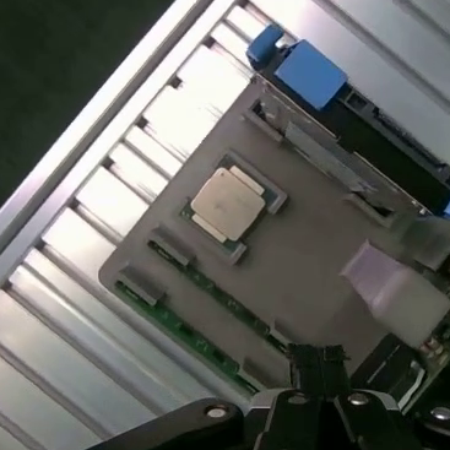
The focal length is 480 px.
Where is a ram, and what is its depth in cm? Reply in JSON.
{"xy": [188, 334], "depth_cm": 33.9}
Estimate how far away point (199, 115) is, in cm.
36.5
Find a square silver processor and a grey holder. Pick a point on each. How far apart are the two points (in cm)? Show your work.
Square silver processor: at (227, 202), depth ≈ 34.3 cm
Grey holder: at (307, 249), depth ≈ 35.8 cm
Gap across the image ≈ 6.7 cm
Depth gap = 35.8 - 34.3 = 1.5 cm
Total distance = √(gap across the image² + depth gap²) = √(6.7² + 1.5²) = 6.9 cm
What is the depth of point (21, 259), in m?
0.361
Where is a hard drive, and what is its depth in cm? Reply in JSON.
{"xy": [392, 158], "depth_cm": 21.3}
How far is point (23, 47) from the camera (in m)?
1.195
